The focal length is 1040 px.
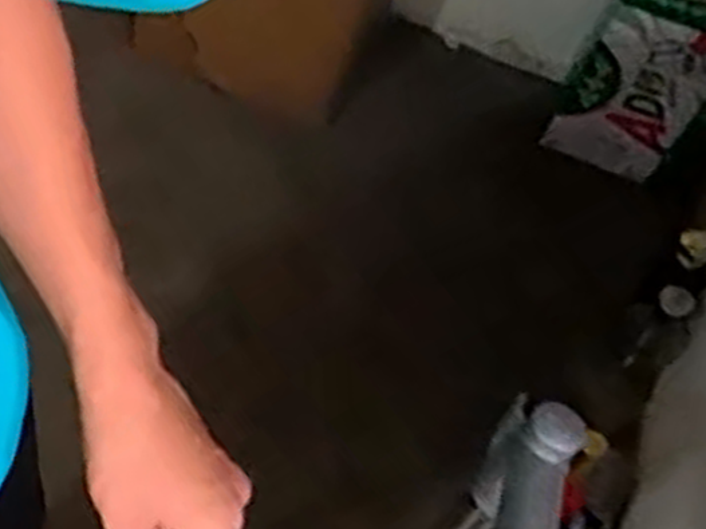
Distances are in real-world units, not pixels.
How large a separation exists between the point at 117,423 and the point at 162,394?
0.092 ft

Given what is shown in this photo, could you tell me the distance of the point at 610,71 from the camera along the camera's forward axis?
1674 millimetres

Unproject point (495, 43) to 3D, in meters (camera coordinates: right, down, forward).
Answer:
(0.224, -0.376, 1.883)

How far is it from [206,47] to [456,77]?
0.451 m

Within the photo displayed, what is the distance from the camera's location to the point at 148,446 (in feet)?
1.585

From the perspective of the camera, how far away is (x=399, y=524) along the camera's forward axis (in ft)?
4.749

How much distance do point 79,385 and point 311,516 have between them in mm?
1021

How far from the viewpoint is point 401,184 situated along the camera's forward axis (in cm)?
174.5

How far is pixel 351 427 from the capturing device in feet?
5.021

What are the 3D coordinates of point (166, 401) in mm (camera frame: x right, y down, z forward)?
(-89, 66, 499)

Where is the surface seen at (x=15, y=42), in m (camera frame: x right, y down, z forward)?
(-0.136, -0.091, 0.406)

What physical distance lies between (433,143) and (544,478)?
1.268m

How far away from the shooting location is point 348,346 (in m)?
1.576

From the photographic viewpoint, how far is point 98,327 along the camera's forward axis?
47.0 centimetres

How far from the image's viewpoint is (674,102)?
1.661 m

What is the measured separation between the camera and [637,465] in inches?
56.70
